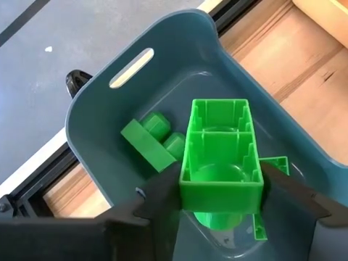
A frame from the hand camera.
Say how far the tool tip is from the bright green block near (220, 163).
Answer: 0.6cm from the fingertips.
